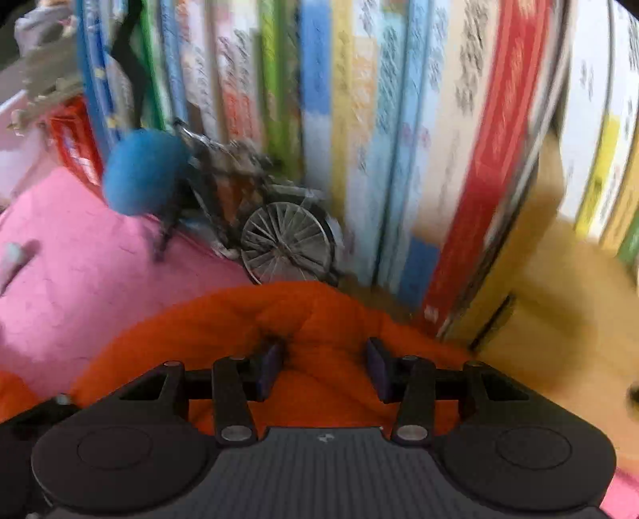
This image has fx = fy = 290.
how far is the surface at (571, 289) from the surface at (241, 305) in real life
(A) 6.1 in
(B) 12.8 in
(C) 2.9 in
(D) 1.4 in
(A) 6.1 in

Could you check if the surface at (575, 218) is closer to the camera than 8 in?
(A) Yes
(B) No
(A) Yes

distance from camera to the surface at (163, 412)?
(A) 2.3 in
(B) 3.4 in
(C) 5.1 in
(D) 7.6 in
(A) 2.3 in

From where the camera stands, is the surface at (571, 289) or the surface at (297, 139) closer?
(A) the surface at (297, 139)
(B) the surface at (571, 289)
(B) the surface at (571, 289)

